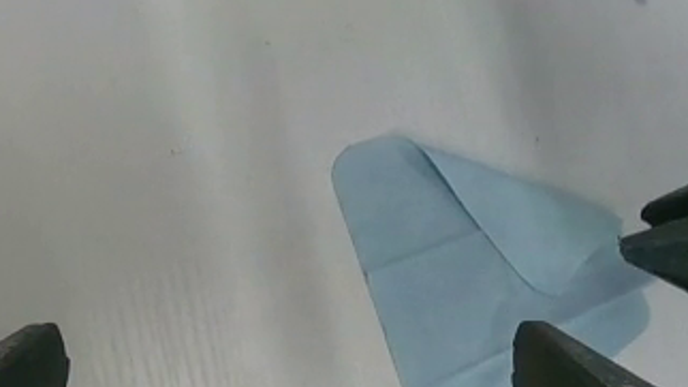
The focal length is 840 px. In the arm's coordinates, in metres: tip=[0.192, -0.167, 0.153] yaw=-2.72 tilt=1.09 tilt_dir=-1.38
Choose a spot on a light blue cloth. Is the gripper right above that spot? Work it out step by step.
Light blue cloth: pixel (471, 251)
Going straight down, the gripper lands at: (108, 356)
Error right in the picture ≈ 0.148 m
Error up in the picture ≈ 0.043 m
Picture right, in the arm's axes = (cos(yaw), sin(yaw)) = (cos(-2.72), sin(-2.72)) = (-0.912, -0.409)
Picture up, in the arm's axes = (-sin(yaw), cos(yaw)) = (0.409, -0.912)
Move = error right * picture right + error up * picture up = 0.148 * (-0.912, -0.409) + 0.043 * (0.409, -0.912) = (-0.117, -0.100) m
Target = tip + move = (0.192, -0.167) + (-0.117, -0.100) = (0.075, -0.267) m
Length of the move = sqrt((-0.117)^2 + (-0.100)^2) = 0.154 m
Lined up (within 0.02 m)? 0.154 >= 0.02, so no
